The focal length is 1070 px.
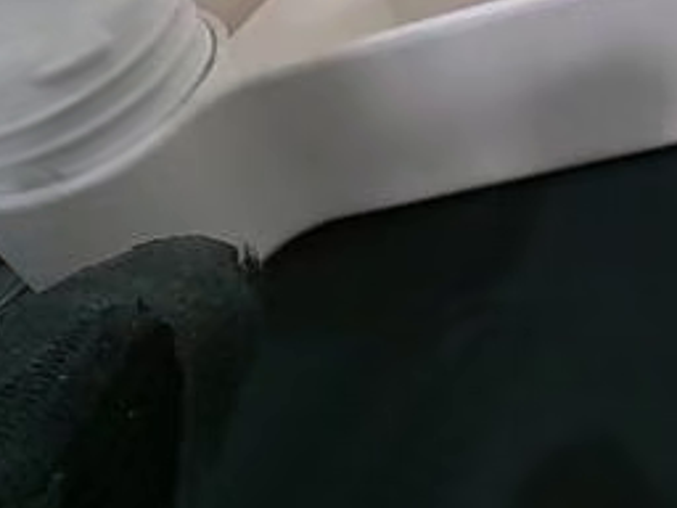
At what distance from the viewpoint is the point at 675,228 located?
168 millimetres

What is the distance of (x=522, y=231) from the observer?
182 millimetres

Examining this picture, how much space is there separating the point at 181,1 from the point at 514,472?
99mm

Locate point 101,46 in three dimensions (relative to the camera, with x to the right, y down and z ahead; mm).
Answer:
(-38, -34, 181)

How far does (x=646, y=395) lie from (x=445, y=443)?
0.030m

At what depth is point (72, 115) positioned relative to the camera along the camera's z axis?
0.181 meters

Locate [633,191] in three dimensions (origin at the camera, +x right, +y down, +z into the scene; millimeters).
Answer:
(50, -10, 178)

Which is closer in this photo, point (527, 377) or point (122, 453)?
point (122, 453)

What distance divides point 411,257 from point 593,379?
45 millimetres

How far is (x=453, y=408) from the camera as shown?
163mm

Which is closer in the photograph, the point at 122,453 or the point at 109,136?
the point at 122,453

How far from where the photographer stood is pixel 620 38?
166 millimetres

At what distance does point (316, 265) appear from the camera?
0.644 ft

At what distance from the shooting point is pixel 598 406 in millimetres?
152

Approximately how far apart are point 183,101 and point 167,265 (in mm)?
103

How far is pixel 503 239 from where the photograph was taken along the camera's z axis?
0.599 feet

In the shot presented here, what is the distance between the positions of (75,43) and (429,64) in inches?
2.27

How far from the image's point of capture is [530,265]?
0.176m

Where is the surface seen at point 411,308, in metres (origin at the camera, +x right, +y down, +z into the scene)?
(0.012, 0.009, 0.180)

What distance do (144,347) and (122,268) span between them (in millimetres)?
12
